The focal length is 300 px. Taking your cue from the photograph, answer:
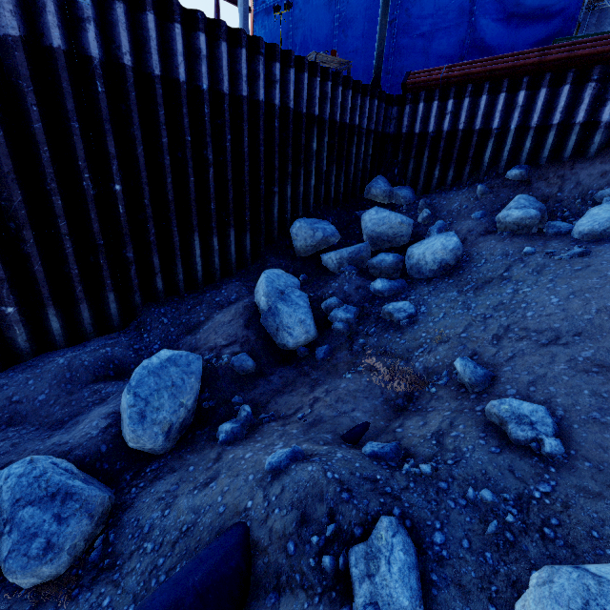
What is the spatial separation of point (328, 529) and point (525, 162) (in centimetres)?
1091

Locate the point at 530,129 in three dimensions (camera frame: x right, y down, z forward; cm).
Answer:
(647, -504, 875)

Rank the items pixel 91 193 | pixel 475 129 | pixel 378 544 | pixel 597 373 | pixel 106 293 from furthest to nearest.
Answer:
pixel 475 129 > pixel 106 293 > pixel 91 193 > pixel 597 373 > pixel 378 544

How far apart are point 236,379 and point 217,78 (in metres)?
6.42

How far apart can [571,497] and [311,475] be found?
2171 millimetres

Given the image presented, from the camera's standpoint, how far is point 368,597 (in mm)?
2174

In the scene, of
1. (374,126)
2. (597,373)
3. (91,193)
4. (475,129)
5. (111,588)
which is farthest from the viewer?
(374,126)

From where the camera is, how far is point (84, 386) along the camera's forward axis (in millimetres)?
5449

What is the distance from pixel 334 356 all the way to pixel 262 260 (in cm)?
399

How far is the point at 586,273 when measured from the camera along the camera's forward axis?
493 cm

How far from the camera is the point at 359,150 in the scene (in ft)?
35.2

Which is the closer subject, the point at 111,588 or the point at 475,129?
the point at 111,588

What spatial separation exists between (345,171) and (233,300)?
6.44 m

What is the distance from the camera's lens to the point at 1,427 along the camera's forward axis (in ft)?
15.7

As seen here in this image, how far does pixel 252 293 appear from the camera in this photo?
7.70 metres

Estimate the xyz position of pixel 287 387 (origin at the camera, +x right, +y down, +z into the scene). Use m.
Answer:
(-0.32, 1.52, 5.61)

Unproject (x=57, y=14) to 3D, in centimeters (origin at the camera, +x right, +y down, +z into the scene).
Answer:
(-378, -443, 466)

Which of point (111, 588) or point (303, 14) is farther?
point (303, 14)

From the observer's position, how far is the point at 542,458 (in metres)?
2.81

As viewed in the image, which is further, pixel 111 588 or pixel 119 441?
pixel 119 441

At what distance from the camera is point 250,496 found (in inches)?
126

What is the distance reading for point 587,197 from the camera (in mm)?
7582

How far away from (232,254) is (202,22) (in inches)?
187
